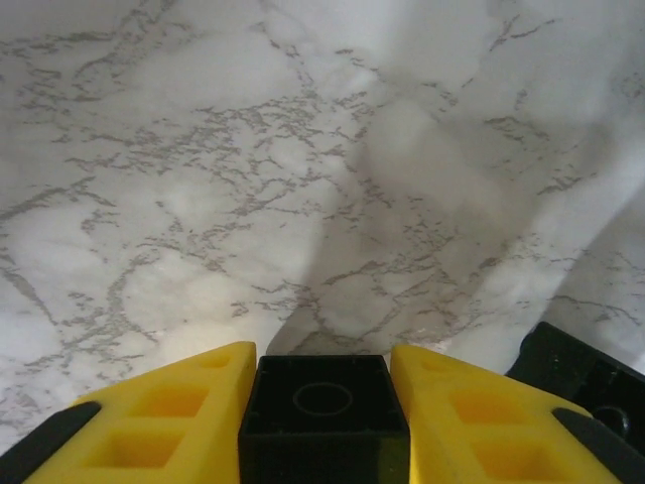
Query: How far is the point at x=467, y=215 from where the picture was taken, in centimeters? Roughly is fine.
Result: 10 cm
Query: How far is the black lego at pixel x=323, y=413 from where the picture was taken, in centimeters? Roughly is fine.
Result: 8 cm
Query: How far is the point at x=431, y=161 from where the picture was taken, in centimeters? Roughly is fine.
Result: 10 cm
